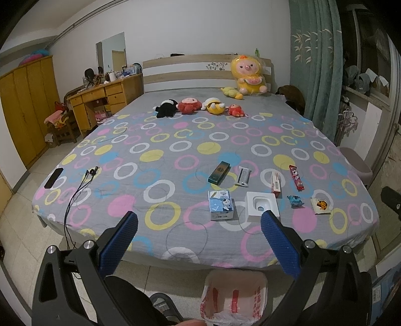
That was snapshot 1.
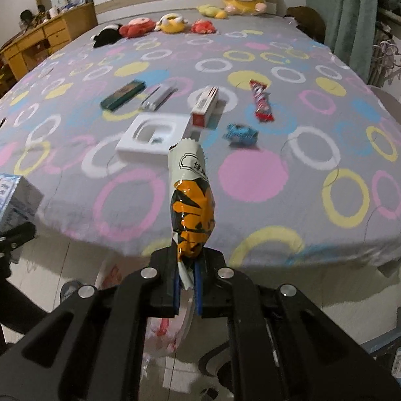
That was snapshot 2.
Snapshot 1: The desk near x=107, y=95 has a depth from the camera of 1.610 m.
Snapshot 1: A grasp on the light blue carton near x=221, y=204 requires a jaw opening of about 0.068 m.
